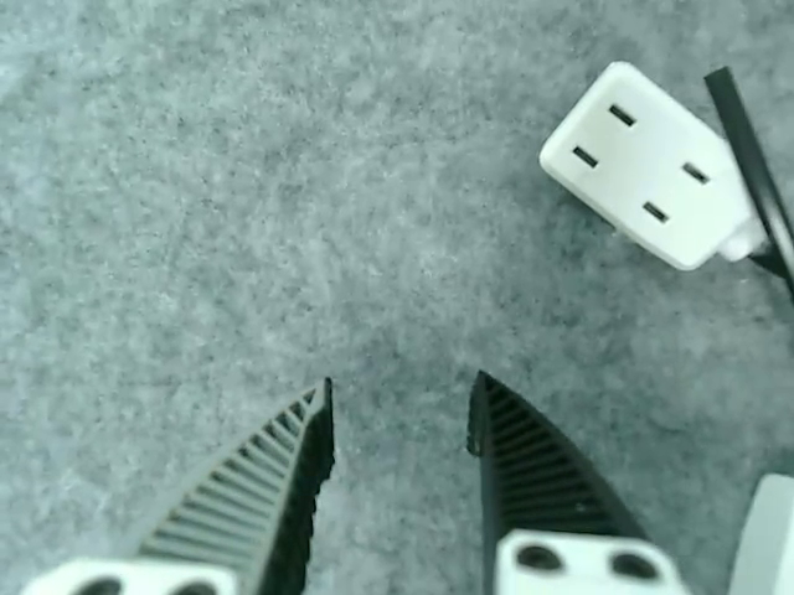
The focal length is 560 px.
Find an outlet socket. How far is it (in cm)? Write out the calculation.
Position in the image: (651, 167)
Opposite edges: (573, 106), (753, 250)
Size in pixels = sqrt((753 - 573)^2 + (250 - 106)^2) = 231 px
Actual size: about 5.8 cm
Depth = focal length * actual size / size in pixels = 560 * 5.8 / 231 = 14.1 cm
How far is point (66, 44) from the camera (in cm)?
15.3
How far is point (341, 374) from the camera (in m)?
0.148
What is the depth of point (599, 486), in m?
0.090
